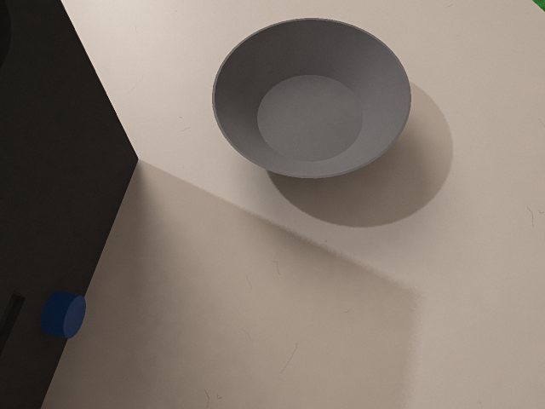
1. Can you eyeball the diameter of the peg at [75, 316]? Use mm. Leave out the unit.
16
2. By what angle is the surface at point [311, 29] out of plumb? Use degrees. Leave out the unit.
40
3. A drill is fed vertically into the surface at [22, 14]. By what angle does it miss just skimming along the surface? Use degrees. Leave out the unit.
0
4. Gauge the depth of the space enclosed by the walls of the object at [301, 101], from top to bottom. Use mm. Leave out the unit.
19
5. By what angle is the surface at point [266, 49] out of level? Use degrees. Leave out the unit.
47
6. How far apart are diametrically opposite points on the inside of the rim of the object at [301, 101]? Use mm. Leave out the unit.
87
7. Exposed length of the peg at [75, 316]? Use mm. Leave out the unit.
9
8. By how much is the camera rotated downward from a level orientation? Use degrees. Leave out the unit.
63
